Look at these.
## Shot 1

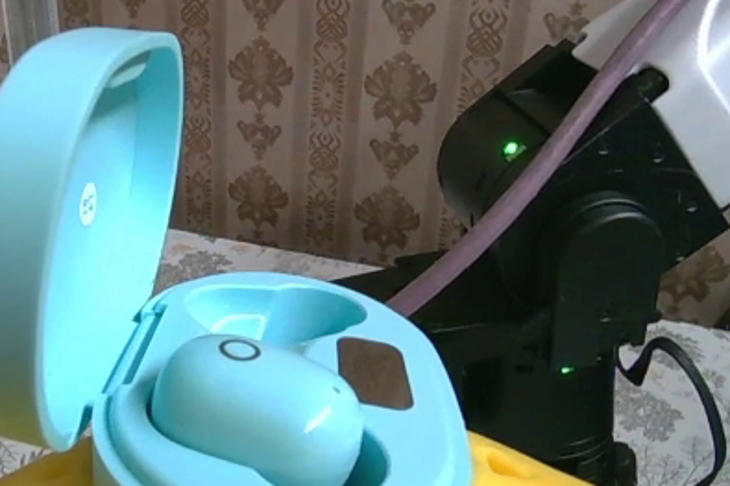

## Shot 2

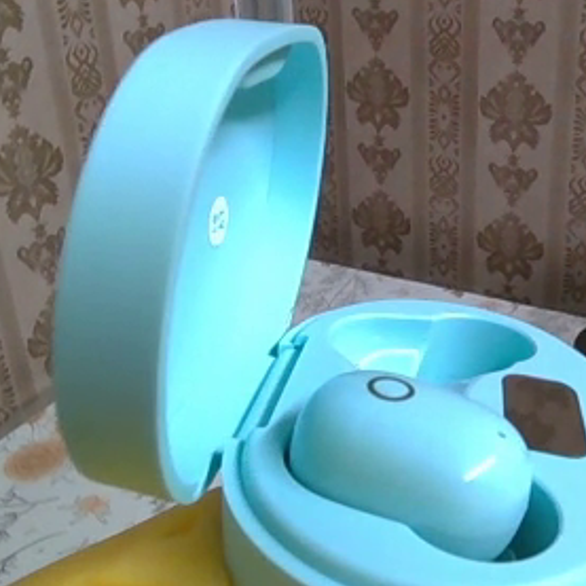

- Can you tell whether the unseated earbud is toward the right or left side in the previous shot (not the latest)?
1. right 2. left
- 2
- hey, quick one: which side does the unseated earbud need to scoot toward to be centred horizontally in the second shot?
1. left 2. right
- 1
